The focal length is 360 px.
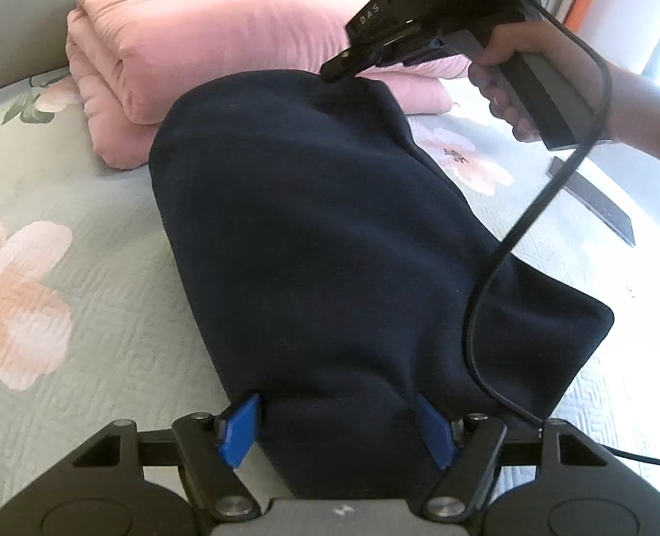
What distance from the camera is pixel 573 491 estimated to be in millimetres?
47

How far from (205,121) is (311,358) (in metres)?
0.140

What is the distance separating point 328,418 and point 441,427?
0.145 ft

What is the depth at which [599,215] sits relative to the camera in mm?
510

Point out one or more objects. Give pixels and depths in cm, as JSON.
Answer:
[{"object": "bedspread", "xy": [82, 317], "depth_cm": 19.8}]

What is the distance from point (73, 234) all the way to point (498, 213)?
0.447 meters

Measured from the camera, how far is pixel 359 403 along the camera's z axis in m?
0.130

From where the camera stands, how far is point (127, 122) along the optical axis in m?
0.299

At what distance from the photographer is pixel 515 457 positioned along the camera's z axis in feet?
0.257

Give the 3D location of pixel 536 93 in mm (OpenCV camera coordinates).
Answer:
(114, -102, 159)

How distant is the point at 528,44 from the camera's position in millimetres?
145

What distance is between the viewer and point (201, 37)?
0.262m

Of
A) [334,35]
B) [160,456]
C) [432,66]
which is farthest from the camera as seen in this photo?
[432,66]

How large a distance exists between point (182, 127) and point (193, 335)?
4.94 inches

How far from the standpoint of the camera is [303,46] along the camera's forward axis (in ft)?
1.085

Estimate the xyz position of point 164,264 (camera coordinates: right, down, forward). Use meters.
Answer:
(-0.120, -0.004, 0.242)

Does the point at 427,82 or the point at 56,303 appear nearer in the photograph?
the point at 56,303

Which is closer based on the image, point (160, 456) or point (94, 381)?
point (160, 456)
